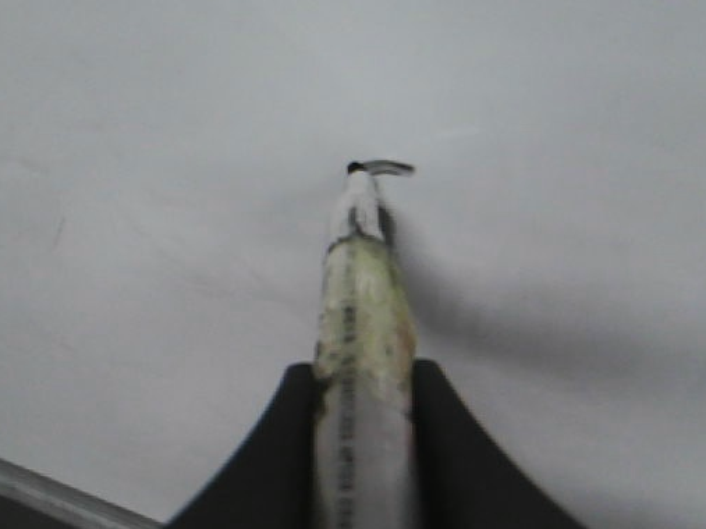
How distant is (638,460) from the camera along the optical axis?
17.0 cm

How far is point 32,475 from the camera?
288 millimetres

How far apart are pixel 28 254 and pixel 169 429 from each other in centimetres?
7.5

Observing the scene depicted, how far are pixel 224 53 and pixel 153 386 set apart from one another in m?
0.121

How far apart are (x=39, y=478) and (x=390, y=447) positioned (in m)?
0.247

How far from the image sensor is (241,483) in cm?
7.9

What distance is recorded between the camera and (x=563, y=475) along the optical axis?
0.598 feet

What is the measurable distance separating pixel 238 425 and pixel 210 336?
0.034 metres

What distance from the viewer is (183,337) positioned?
0.715ft

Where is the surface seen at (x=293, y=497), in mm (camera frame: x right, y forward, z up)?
(-7, 77, -25)

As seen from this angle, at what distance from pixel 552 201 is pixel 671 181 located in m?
0.024

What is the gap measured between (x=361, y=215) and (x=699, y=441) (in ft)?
0.323

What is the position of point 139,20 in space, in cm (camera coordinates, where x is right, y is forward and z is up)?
(-5.3, 16.9, 6.1)

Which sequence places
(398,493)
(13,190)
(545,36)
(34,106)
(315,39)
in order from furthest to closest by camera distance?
(13,190)
(34,106)
(315,39)
(545,36)
(398,493)

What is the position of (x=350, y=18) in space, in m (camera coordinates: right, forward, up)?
(-0.001, 0.146, 0.053)

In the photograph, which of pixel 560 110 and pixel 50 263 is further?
pixel 50 263

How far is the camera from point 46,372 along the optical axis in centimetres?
25.4

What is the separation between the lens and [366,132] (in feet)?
0.520

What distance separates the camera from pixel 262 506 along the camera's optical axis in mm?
75

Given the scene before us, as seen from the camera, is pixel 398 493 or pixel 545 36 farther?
pixel 545 36

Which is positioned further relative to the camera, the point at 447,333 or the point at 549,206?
the point at 447,333

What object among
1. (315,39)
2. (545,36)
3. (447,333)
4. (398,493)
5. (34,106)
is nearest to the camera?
(398,493)

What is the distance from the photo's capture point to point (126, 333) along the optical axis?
228 mm
